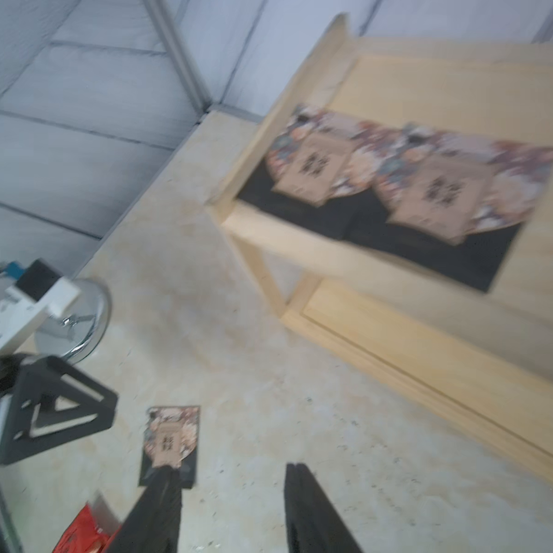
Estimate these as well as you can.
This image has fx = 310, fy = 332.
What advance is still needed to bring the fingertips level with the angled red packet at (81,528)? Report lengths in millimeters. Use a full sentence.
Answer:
The approach-axis offset between the TCP and the angled red packet at (81,528) is 156 mm.
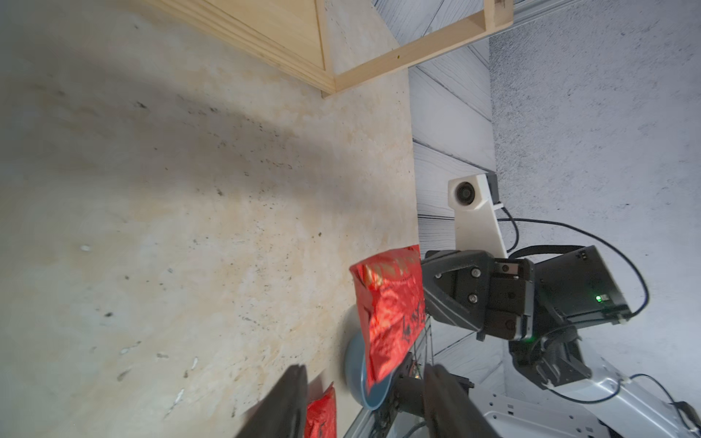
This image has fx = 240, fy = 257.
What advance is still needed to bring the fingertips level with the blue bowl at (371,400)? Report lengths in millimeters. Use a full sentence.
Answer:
The approach-axis offset between the TCP and the blue bowl at (371,400) is 156 mm.
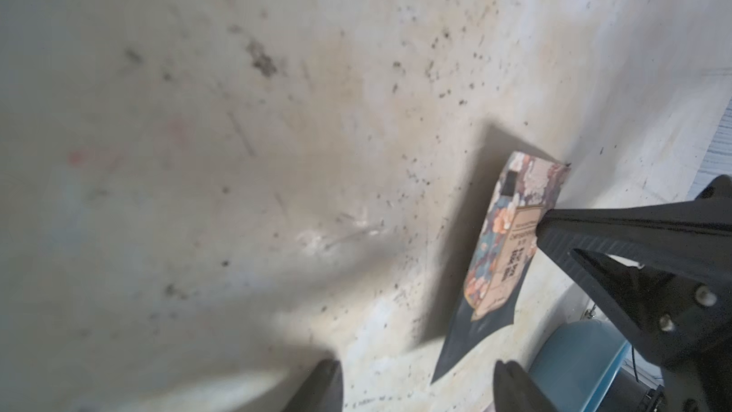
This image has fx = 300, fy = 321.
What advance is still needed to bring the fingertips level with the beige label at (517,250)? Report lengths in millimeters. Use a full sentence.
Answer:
The approach-axis offset between the TCP and the beige label at (517,250) is 49 mm.
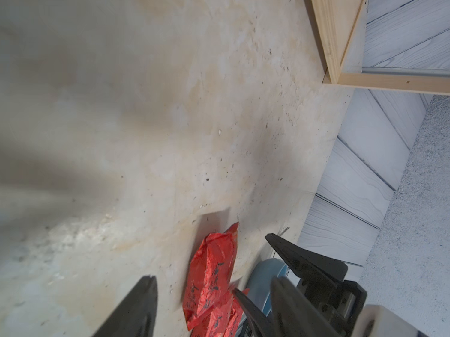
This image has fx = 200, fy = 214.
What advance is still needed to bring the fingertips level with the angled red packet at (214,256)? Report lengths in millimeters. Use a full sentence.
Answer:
The approach-axis offset between the TCP and the angled red packet at (214,256) is 67 mm.
